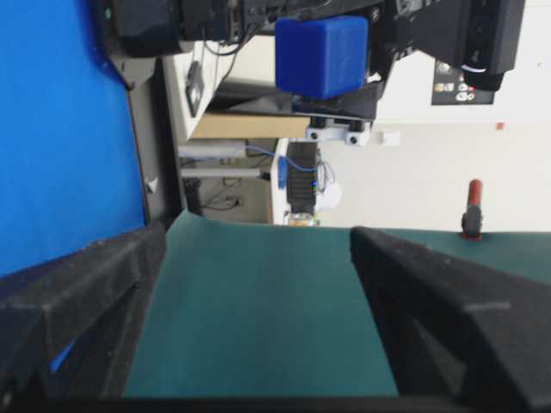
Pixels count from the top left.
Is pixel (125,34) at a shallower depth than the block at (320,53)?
No
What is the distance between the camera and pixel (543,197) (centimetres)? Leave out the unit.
303.5
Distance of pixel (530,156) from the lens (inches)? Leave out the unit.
117.0
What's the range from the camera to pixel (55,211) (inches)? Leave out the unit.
23.5
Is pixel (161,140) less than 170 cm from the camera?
Yes
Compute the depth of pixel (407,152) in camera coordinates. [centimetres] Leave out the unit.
306.2
